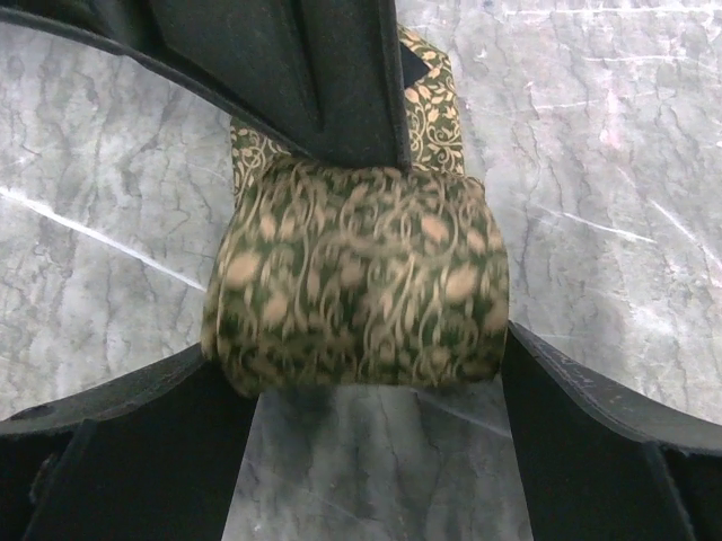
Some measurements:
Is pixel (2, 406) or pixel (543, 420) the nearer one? pixel (543, 420)
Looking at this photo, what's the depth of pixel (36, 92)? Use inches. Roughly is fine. approx. 8 inches
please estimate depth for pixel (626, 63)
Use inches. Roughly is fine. approx. 7 inches
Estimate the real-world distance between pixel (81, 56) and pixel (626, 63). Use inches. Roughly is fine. approx. 8 inches
